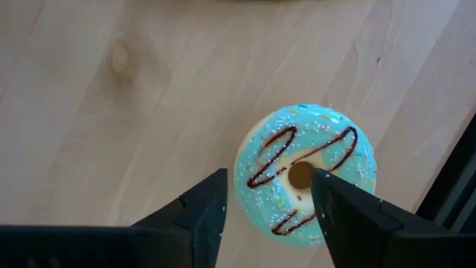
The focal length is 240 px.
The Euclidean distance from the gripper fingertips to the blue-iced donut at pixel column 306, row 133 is 4.0 centimetres.
